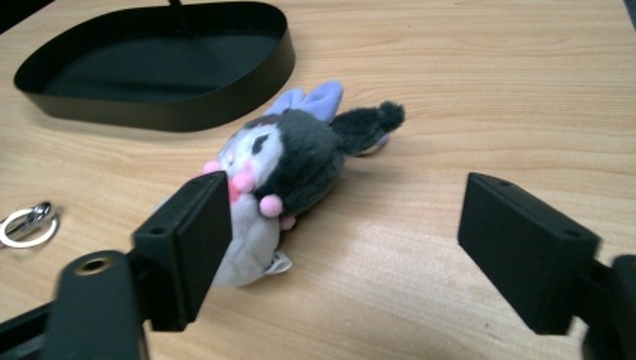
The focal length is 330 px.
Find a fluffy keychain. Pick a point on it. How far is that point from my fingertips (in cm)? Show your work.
Where the fingertips would meet: at (343, 198), depth ≈ 11.2 cm
Fluffy keychain: at (281, 158), depth ≈ 15.1 cm
Ahead = object depth - fingertip depth = 15.1 - 11.2 = 3.9 cm
Right of the fingertips ≈ -2.5 cm
Down from the fingertips ≈ -1.6 cm
Total distance = √(ahead² + right² + down²) = √(3.9² + (-2.5)² + (-1.6)²) = 4.9 cm
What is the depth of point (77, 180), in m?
0.25
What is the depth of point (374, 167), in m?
0.20
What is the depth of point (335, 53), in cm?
28.7
